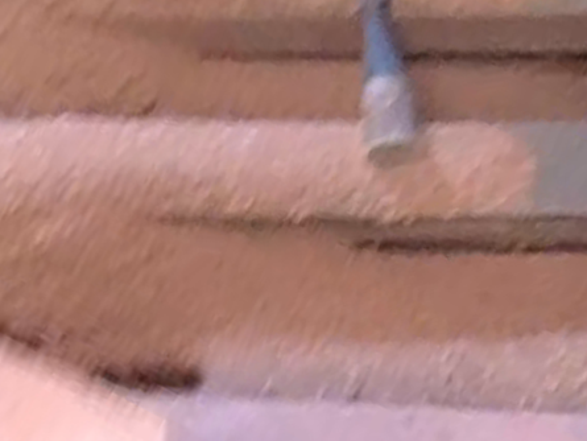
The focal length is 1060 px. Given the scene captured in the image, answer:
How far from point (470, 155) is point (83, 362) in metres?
0.365

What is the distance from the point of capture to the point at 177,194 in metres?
0.812

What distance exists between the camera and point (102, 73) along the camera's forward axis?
3.128 ft

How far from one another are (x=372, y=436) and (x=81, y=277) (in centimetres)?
26.6

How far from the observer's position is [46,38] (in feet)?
3.063

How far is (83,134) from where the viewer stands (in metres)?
0.831

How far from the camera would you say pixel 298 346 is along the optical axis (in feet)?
2.860

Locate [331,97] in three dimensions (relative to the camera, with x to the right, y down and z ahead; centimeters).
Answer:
(3.5, -11.0, 95.5)

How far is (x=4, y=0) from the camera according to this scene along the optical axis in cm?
91.5

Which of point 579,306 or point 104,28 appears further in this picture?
point 104,28

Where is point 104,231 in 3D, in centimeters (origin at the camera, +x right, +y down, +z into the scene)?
(-14.1, 0.9, 82.7)

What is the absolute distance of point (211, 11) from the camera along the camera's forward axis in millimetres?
884

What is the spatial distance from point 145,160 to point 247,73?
0.185 metres

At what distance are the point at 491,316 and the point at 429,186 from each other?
13.5 cm

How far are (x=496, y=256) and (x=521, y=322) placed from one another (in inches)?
2.35

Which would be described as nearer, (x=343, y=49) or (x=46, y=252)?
(x=46, y=252)

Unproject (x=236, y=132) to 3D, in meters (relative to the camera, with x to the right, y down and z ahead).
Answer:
(-0.041, -0.065, 0.798)

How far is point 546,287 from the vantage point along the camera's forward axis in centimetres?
84.6

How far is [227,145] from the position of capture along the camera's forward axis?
0.797 m

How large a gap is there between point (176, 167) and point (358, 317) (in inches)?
7.23

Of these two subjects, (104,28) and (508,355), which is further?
(104,28)
